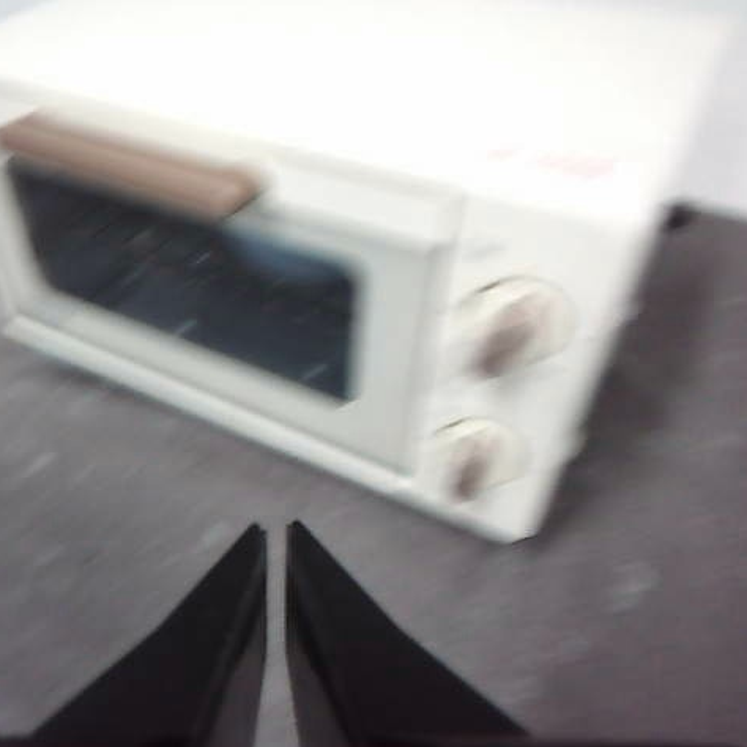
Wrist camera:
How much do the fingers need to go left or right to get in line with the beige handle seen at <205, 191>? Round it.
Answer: 1 in left
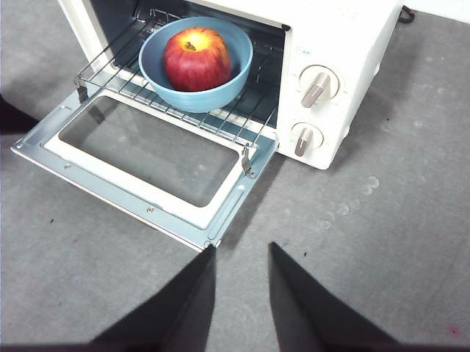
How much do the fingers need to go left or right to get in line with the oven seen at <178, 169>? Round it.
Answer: 3 in left
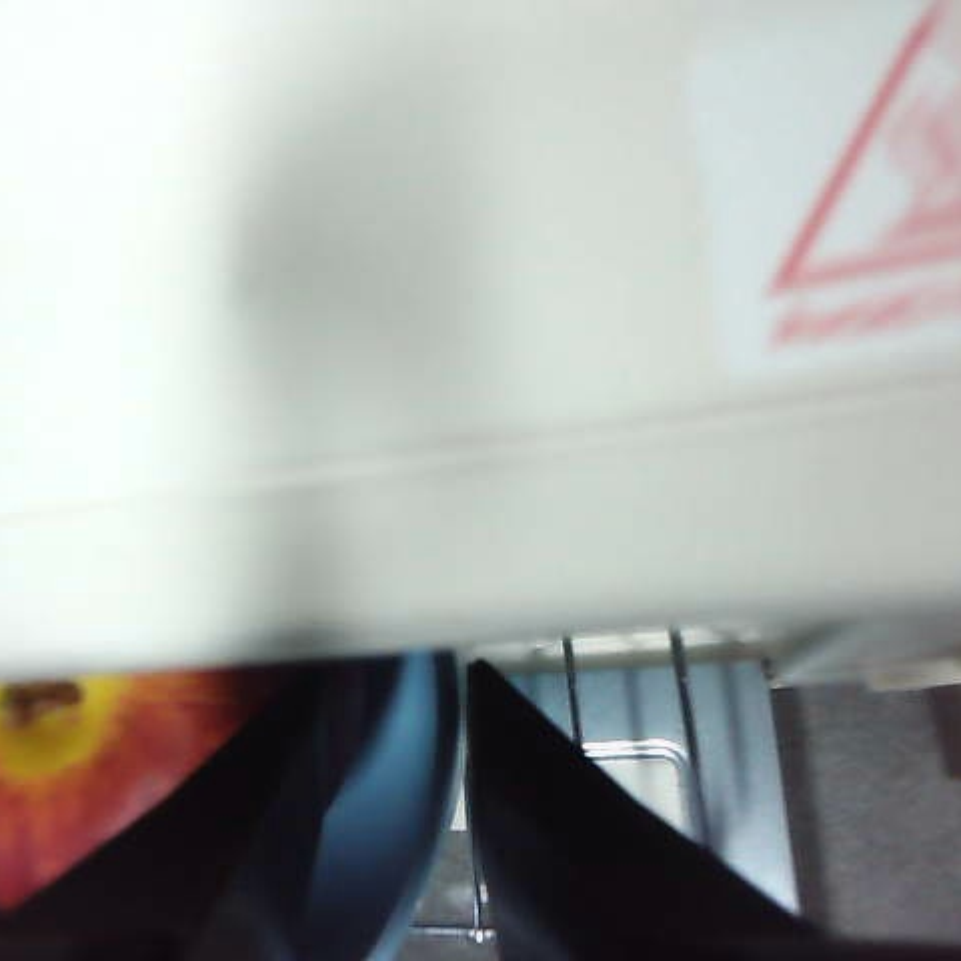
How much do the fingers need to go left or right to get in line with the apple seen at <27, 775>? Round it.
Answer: 2 in left
